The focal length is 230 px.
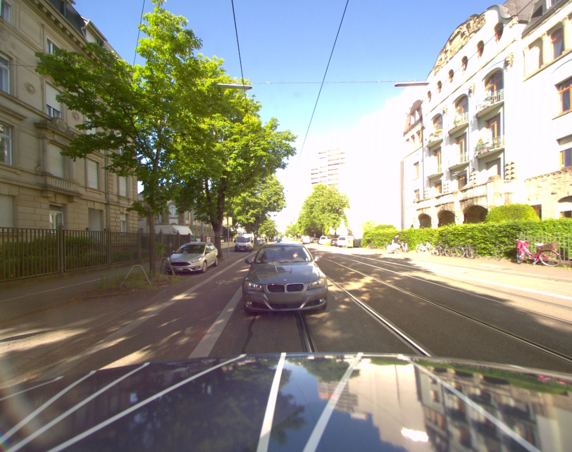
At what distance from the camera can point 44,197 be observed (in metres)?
14.0

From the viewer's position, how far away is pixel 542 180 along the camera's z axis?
15.3 meters

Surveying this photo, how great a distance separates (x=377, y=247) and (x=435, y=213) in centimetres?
661

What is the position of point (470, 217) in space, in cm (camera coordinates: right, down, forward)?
(1631, -69, 2023)

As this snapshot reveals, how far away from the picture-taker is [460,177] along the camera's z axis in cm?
2225

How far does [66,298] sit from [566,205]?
25.0 metres

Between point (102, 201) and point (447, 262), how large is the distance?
25431 mm

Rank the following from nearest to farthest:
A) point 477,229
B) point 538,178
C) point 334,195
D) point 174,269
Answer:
point 174,269 < point 477,229 < point 538,178 < point 334,195

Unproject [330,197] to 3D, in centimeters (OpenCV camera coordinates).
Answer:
(869, -545, 4432)

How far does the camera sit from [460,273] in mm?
9920

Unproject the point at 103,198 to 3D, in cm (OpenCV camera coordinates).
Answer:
(-1519, -220, 1894)

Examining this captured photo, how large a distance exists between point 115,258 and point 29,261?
401cm

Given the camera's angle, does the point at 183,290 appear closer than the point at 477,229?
Yes

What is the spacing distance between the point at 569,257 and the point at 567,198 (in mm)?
5662

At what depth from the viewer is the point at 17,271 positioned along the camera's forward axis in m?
7.40

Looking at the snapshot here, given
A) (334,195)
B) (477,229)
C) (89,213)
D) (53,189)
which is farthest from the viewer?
(334,195)

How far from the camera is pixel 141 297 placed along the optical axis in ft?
21.8

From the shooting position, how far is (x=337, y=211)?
4477 cm

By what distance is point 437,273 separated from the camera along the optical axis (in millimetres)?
9804

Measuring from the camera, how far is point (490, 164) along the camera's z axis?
61.9ft

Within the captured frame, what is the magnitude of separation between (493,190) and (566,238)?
669cm

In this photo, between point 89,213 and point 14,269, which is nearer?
point 14,269
